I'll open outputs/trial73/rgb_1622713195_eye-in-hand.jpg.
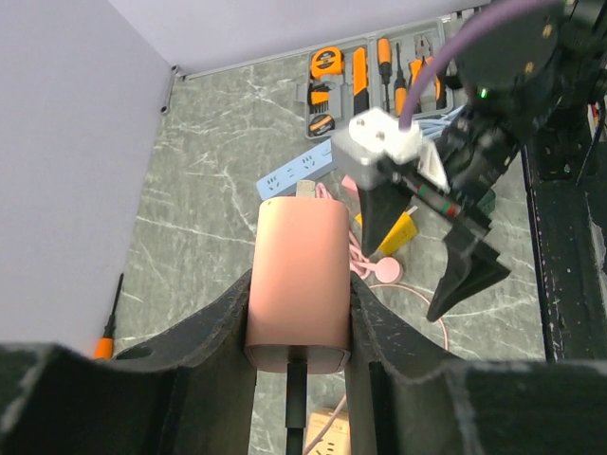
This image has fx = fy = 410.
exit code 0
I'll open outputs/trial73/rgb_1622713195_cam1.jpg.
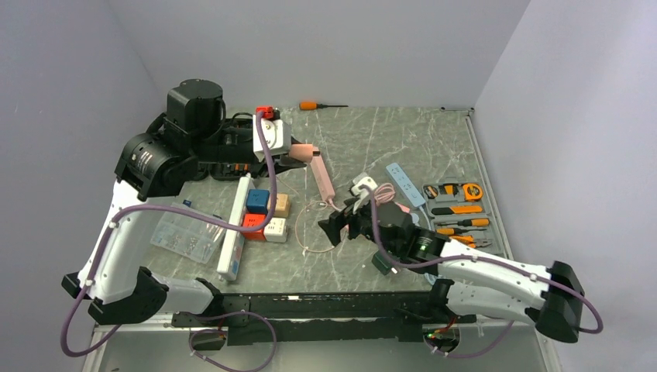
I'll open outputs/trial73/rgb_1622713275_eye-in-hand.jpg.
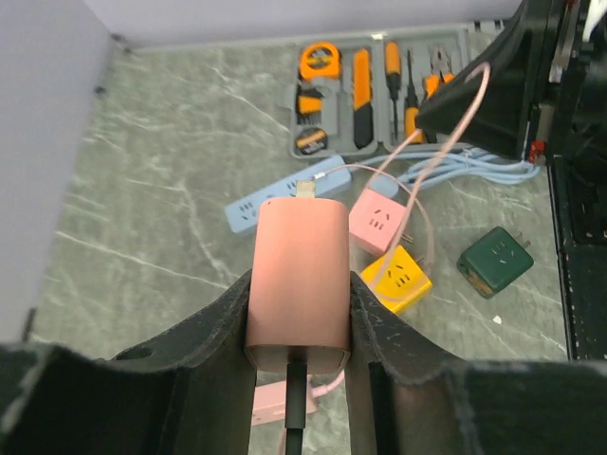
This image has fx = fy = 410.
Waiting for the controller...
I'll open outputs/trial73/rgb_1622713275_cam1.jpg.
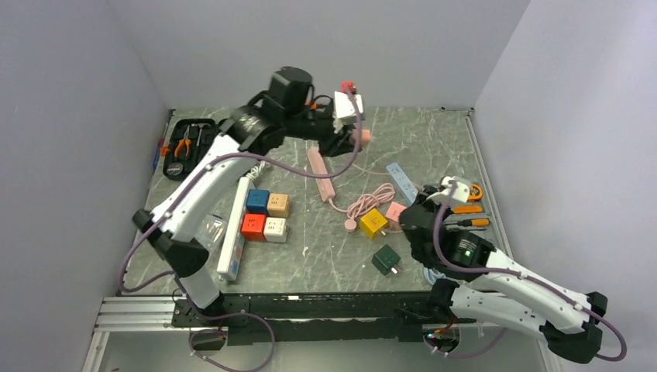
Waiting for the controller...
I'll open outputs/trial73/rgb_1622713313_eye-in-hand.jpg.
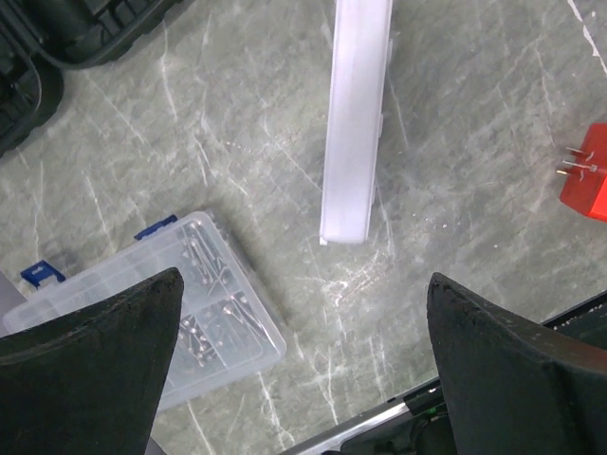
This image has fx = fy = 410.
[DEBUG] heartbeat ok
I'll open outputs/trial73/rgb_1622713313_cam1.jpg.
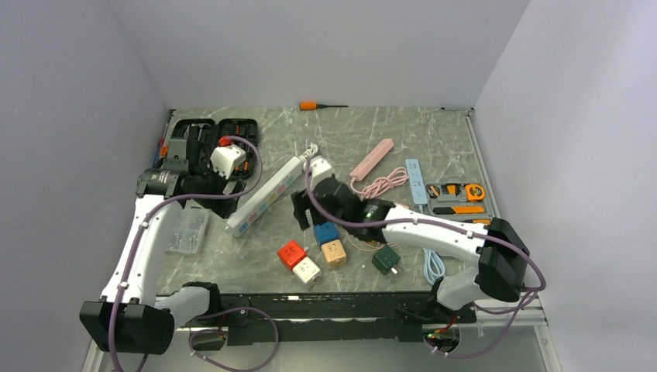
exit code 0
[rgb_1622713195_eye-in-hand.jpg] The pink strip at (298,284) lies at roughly eleven centimetres from the camera.
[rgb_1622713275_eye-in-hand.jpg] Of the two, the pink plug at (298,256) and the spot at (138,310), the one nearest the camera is the pink plug at (298,256).
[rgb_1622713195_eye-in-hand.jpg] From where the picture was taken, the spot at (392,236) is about fifty-six centimetres away.
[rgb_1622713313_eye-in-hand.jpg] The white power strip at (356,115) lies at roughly twenty-three centimetres from the camera.
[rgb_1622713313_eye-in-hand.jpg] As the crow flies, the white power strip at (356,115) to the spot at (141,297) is sixteen centimetres.
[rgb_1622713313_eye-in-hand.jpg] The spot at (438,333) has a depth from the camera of thirteen centimetres.
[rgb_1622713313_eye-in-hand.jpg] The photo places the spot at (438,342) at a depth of thirteen centimetres.
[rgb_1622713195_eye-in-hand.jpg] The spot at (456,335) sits fifty-three centimetres from the camera.
